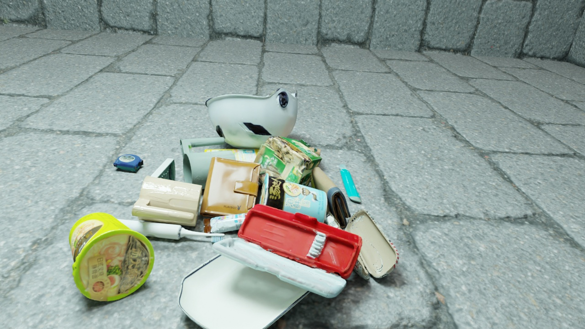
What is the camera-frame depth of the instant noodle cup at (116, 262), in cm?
64.9
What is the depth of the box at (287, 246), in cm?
65.0
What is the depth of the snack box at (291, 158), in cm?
91.3
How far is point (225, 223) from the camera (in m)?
0.780
